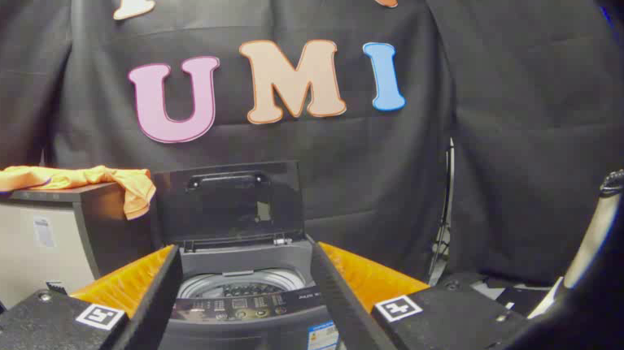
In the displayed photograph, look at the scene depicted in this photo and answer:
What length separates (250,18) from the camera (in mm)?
852

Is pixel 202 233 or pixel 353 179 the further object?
pixel 353 179

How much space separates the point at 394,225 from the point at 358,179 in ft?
1.124

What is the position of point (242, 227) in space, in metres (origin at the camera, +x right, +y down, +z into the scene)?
(-0.162, 0.151, 0.624)

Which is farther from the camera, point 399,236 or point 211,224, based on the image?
point 399,236

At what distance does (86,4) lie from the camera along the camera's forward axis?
0.602 m

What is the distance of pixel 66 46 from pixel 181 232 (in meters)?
0.992

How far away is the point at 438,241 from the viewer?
128.4 cm

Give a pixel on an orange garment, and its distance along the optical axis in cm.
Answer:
[71,179], 30.4 cm

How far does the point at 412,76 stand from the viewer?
1.116 metres

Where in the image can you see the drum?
[242, 284]

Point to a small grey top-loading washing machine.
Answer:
(242, 333)

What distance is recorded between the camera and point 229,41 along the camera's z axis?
0.835 m

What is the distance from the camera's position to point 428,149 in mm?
1199

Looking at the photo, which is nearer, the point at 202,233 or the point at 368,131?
the point at 202,233

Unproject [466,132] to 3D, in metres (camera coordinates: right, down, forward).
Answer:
(0.789, -0.201, 1.163)

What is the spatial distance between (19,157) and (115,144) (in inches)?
15.79

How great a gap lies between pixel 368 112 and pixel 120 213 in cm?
95.4

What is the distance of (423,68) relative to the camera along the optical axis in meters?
1.125

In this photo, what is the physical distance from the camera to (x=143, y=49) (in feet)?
2.467

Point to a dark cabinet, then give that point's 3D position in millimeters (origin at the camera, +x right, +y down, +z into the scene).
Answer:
[42,239], at (-405, 147, 247)
